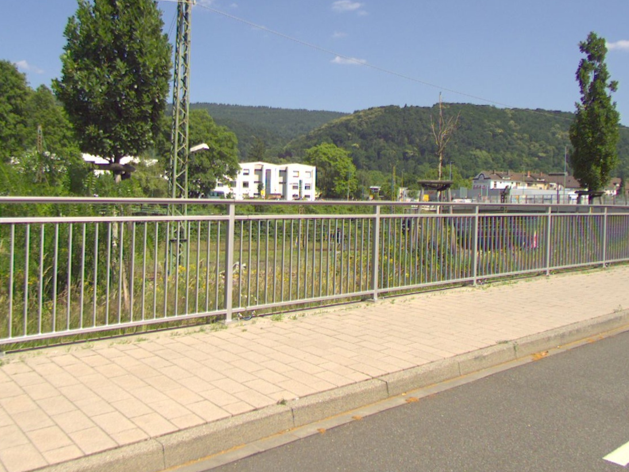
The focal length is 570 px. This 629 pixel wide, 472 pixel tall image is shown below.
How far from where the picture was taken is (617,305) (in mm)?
8396

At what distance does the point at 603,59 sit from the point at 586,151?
2.50 meters

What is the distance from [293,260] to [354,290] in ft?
6.72

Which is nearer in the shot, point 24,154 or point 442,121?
point 24,154

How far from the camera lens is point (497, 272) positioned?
10948mm

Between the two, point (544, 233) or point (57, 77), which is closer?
point (57, 77)

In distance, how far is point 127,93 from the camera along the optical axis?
6.84 m

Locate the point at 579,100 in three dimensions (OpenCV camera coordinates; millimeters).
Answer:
(7217, -3610, 16637)

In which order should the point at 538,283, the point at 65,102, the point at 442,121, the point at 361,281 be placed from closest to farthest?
the point at 65,102 < the point at 361,281 < the point at 538,283 < the point at 442,121

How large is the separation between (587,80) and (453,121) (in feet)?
22.7

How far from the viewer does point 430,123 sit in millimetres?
12569

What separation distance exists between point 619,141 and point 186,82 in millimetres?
14778

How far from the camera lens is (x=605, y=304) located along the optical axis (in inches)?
327

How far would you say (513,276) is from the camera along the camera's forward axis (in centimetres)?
1069

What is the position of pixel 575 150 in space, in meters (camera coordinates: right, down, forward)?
(7.28, -2.36, 17.08)

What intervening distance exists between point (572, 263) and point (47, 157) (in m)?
9.76

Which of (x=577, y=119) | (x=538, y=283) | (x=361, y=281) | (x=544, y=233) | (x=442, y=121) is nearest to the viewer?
(x=361, y=281)

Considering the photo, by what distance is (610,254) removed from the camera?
515 inches

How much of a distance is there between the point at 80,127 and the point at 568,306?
6804 millimetres

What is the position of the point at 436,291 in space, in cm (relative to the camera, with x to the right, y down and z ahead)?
(177, 78, 885)

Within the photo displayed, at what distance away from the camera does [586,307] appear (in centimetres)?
808

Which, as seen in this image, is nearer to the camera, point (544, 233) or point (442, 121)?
point (544, 233)

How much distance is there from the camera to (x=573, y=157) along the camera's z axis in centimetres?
1721
